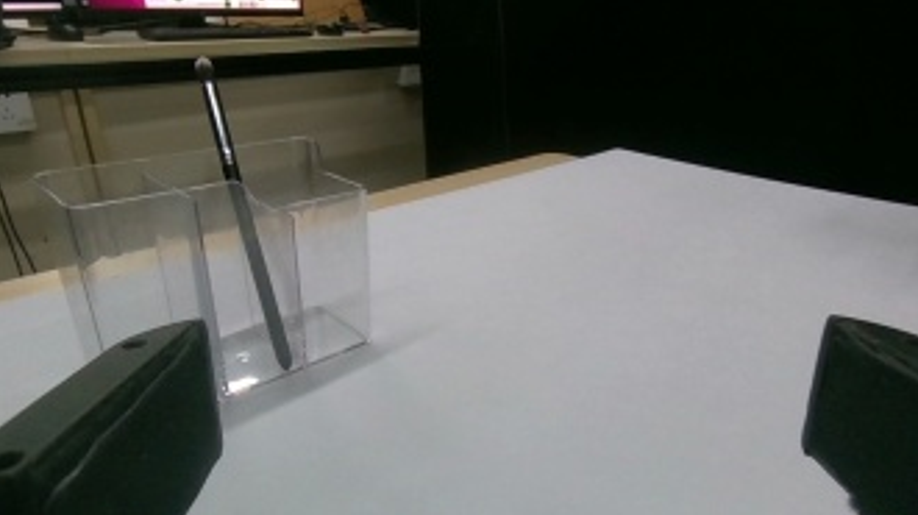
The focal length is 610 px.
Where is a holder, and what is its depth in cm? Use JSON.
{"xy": [148, 254], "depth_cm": 23.2}
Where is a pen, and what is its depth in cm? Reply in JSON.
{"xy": [260, 274], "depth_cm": 26.6}
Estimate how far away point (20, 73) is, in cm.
92.1
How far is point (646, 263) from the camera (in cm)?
44.3
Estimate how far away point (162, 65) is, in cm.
105.4
